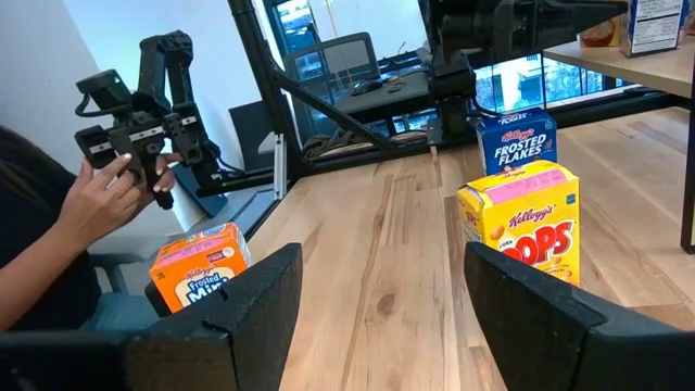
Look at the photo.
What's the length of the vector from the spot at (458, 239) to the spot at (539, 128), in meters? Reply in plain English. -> Just about 0.15 metres.
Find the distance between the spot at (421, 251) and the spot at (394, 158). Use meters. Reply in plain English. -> Roughly 0.36 metres in a straight line.
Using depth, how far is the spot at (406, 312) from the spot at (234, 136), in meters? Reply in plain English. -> 3.55 metres
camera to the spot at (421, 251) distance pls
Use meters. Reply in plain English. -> Around 0.42 metres.
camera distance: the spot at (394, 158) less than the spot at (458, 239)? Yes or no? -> No
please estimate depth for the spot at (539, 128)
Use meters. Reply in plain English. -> 0.37 metres.
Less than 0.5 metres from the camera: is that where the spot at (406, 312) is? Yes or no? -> Yes
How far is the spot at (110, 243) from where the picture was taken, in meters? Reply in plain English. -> 0.90 metres or so.
